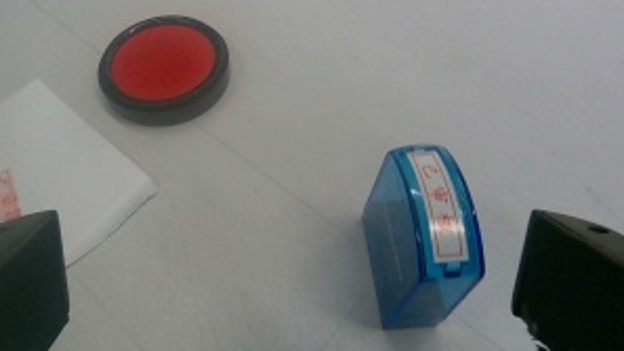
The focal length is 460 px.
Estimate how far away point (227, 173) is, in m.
0.216
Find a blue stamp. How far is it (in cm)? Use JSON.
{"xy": [427, 234], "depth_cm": 13.2}
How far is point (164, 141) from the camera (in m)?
0.228
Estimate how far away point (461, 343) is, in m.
0.171
